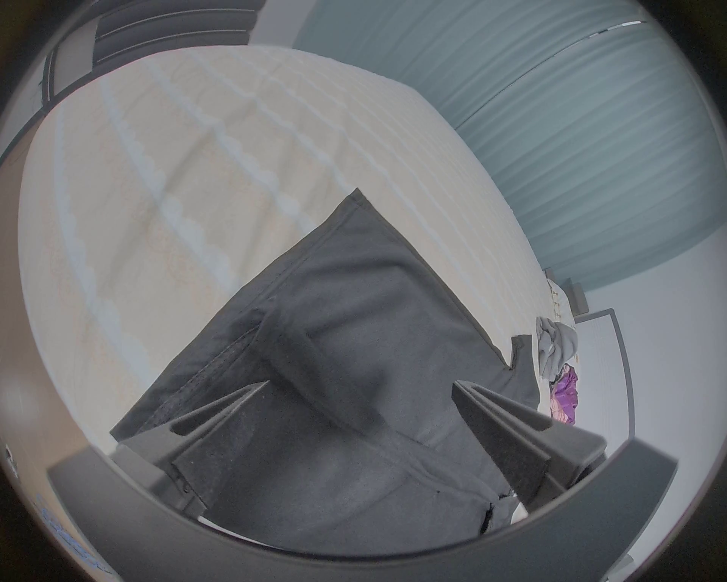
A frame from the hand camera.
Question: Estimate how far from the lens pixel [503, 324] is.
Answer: 32.8 cm

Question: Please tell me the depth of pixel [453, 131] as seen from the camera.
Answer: 76.3 cm

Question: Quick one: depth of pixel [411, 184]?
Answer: 27.7 cm

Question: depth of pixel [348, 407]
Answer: 12.9 cm

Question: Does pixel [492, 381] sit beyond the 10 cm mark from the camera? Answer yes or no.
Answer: yes

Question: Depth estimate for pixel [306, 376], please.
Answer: 12.0 cm

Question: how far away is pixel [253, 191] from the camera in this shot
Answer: 13.7 cm

